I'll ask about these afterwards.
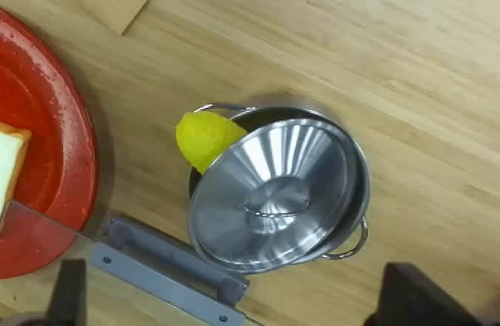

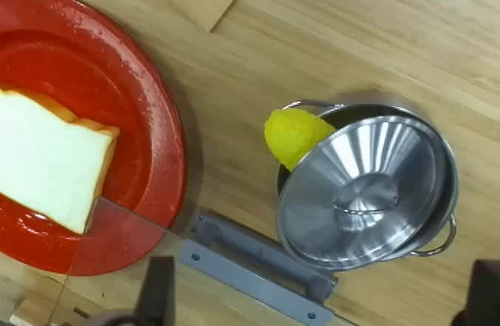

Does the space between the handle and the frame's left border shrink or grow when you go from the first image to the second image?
Grow

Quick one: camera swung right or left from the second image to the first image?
Right

